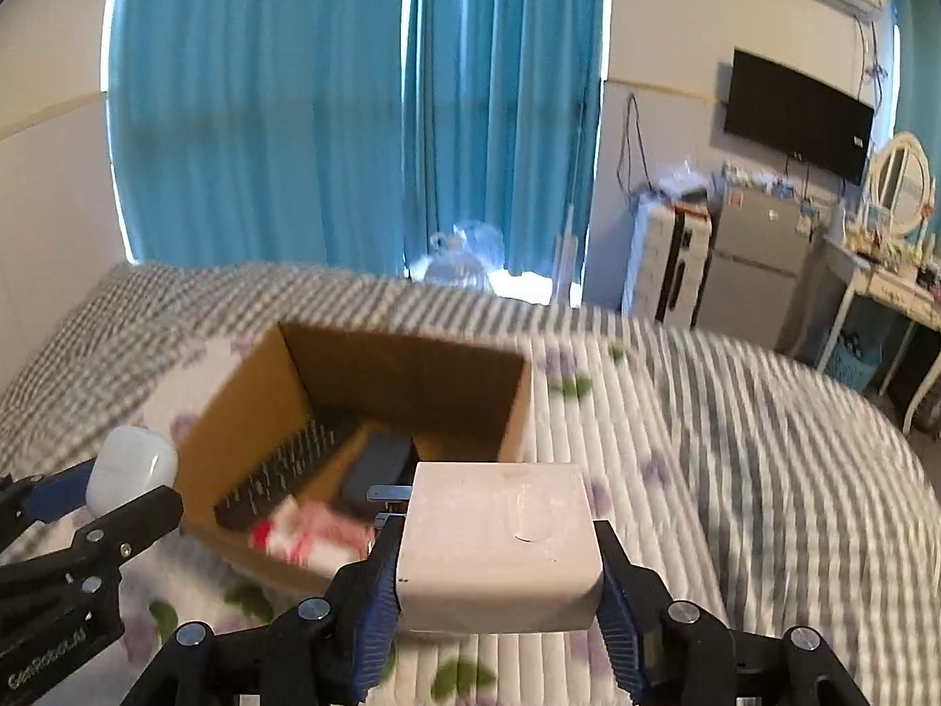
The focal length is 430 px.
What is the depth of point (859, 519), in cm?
24.4
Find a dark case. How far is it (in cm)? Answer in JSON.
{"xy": [378, 467], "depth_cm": 32.0}
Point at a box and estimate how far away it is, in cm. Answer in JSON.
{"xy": [235, 422], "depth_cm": 30.4}
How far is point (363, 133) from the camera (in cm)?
157.7
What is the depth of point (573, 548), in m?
0.101
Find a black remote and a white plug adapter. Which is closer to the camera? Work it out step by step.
Black remote: pixel (283, 471), depth ≈ 33.5 cm
White plug adapter: pixel (500, 544), depth ≈ 10.2 cm
Compare the depths: 10.2 < 33.5
Answer: white plug adapter
